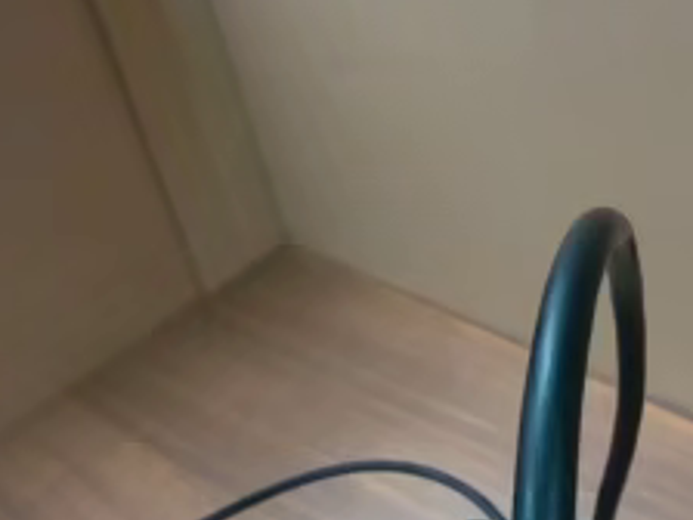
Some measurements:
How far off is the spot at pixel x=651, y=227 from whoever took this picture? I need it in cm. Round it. about 71 centimeters
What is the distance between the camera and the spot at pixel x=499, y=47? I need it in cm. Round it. about 73 centimeters
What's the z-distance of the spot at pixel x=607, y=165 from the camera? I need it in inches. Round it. about 28 inches
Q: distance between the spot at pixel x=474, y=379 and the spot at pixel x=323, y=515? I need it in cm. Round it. about 18 centimeters
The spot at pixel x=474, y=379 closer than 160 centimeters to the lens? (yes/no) yes
